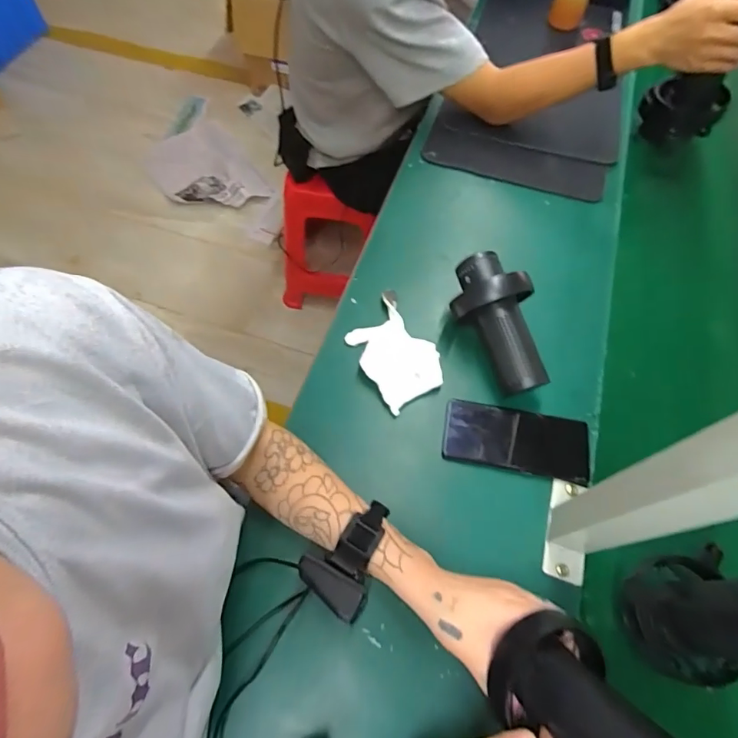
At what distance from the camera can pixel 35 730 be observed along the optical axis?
0.087m

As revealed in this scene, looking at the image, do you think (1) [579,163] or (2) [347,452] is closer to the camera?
(2) [347,452]

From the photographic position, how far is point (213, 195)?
5.190ft

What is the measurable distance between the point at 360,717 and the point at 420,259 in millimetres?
536

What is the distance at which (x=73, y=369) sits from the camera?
0.743ft

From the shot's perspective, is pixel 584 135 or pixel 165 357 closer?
pixel 165 357

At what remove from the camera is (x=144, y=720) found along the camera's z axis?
268 mm

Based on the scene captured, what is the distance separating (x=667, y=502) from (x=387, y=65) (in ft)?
2.395

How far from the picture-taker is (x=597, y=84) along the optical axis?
2.136ft

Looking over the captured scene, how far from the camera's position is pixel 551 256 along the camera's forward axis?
0.659 meters

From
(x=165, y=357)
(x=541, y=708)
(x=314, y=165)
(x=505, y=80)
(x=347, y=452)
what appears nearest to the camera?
(x=165, y=357)

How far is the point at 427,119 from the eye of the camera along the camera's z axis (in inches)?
30.63

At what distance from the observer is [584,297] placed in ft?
2.067

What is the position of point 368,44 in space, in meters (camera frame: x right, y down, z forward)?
(-0.001, -0.509, 0.707)

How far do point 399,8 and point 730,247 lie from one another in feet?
3.936

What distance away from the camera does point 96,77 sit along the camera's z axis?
1.812 meters

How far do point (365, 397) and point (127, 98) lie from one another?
1.953m

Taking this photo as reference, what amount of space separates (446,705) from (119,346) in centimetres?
40.3

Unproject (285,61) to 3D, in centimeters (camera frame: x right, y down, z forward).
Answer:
(-31.1, -114.5, 168.4)

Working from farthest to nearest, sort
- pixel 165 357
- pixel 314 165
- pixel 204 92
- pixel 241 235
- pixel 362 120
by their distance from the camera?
1. pixel 204 92
2. pixel 241 235
3. pixel 314 165
4. pixel 362 120
5. pixel 165 357

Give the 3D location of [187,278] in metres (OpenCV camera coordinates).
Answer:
(-0.599, -0.301, 1.513)

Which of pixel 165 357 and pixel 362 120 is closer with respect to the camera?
pixel 165 357

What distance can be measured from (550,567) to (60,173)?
202.8 cm
